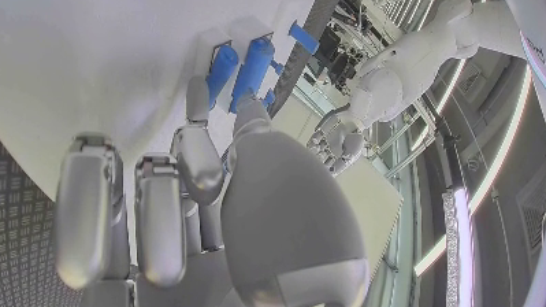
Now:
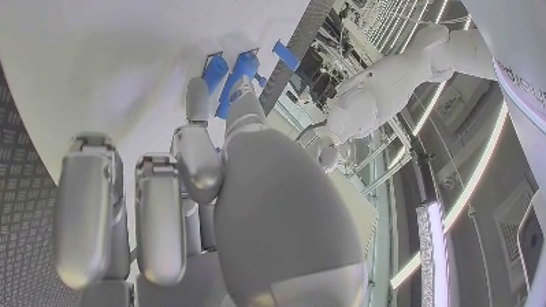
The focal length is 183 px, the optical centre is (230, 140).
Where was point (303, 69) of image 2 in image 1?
[320, 50]
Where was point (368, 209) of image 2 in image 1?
[391, 192]
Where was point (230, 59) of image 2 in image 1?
[241, 48]
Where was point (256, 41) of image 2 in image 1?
[270, 25]
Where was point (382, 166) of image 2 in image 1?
[405, 148]
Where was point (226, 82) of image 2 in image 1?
[238, 74]
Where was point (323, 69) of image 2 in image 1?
[341, 49]
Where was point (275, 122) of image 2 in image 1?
[293, 109]
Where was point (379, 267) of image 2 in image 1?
[402, 254]
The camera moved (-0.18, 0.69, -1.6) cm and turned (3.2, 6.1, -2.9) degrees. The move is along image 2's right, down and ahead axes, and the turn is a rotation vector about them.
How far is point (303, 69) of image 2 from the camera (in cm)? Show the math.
Match in image 1: (320, 50)
Lens distortion: too large to triangulate
Estimated depth ~ 173.1 cm
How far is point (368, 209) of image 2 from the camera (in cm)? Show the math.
Match in image 1: (391, 192)
Lens distortion: too large to triangulate
Estimated depth ~ 108.0 cm
